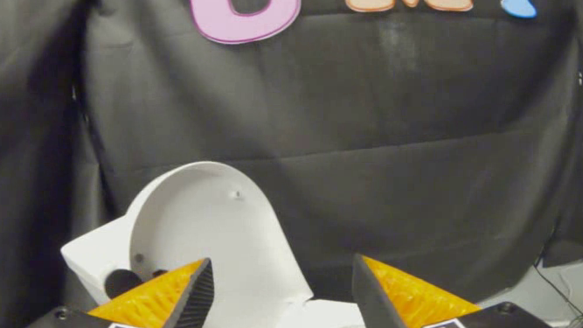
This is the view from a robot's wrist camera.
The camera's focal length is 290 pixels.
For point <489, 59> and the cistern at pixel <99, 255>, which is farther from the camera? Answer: point <489, 59>
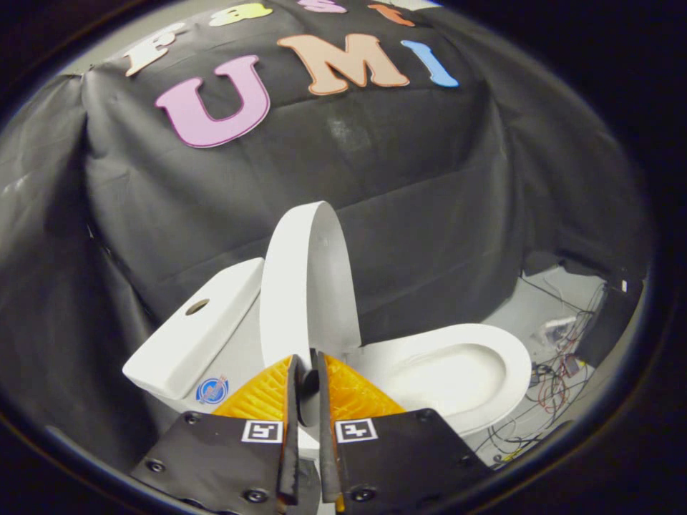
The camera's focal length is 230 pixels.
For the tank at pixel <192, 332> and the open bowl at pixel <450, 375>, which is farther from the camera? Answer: open bowl
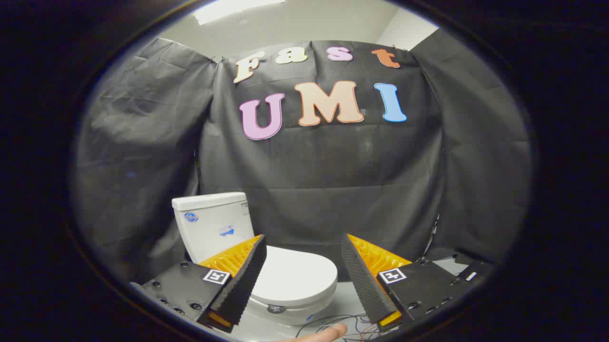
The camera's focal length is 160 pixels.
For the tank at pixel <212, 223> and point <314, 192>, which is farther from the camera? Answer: point <314, 192>
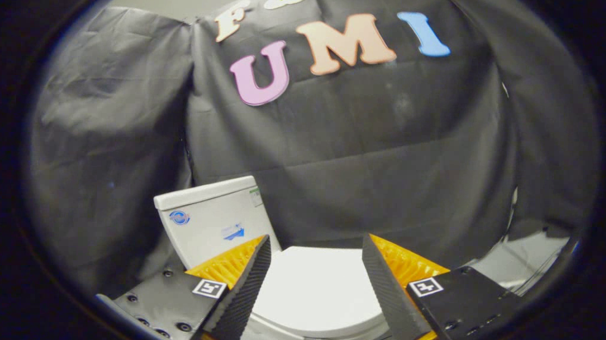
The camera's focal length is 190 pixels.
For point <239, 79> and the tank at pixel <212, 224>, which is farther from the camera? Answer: point <239, 79>
